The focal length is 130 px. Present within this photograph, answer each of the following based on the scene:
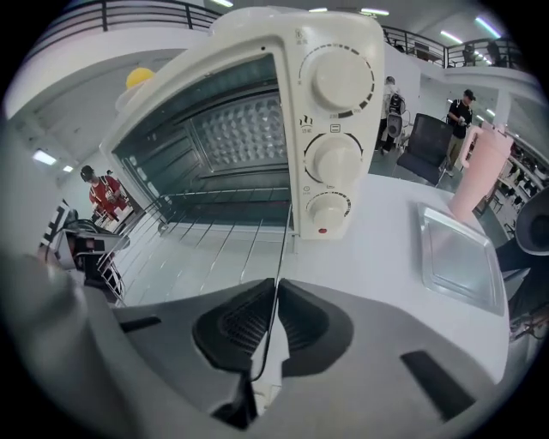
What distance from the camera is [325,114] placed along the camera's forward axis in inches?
3.07

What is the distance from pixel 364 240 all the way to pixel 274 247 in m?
0.169

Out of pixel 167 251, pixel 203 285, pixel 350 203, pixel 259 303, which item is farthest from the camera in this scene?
pixel 167 251

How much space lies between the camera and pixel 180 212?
296 millimetres

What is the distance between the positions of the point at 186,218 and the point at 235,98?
29.6cm

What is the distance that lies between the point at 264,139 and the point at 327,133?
0.288 m

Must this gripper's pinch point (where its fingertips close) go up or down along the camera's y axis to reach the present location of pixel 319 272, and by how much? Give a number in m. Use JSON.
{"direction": "down", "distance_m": 0.037}

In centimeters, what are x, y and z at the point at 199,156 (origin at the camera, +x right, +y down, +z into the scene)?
(-25.1, -19.2, 36.7)

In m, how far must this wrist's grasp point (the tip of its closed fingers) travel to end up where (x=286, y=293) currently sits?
0.024

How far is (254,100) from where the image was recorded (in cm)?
25.3

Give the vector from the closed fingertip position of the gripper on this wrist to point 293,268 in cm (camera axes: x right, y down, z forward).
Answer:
(3.5, 3.1, 8.5)

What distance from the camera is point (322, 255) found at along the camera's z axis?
205 mm

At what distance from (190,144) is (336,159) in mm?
430

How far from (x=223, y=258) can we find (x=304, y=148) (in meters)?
0.205

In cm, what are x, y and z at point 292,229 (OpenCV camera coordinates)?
(2.7, 2.4, 21.0)

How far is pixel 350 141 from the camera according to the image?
89 millimetres

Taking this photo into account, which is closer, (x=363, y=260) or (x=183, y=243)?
(x=363, y=260)

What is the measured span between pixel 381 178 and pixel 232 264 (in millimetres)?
460

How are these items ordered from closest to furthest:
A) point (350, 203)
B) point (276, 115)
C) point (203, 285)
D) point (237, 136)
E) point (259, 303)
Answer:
point (259, 303) → point (350, 203) → point (203, 285) → point (276, 115) → point (237, 136)

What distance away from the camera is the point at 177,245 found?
0.238m

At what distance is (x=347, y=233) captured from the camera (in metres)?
0.227

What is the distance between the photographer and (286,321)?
0.296 ft

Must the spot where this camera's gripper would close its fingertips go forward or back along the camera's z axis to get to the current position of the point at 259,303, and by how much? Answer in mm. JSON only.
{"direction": "back", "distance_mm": 25}

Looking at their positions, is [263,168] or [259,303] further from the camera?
[263,168]

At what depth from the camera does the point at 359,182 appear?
4.59 inches

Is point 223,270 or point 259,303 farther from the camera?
point 223,270

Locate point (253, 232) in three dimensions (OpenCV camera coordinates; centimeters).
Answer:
(-3.9, 3.2, 22.3)
